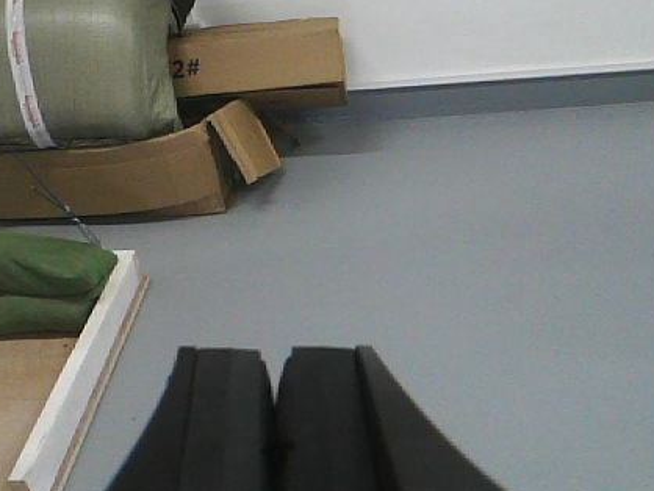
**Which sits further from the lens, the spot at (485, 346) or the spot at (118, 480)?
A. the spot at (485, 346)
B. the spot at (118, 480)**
A

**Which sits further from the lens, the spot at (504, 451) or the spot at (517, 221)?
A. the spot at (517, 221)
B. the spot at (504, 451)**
A

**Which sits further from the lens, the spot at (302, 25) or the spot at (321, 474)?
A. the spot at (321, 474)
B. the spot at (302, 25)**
B

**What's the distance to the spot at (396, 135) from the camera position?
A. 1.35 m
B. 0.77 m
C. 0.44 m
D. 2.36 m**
D

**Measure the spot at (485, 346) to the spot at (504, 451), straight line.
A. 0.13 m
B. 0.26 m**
B

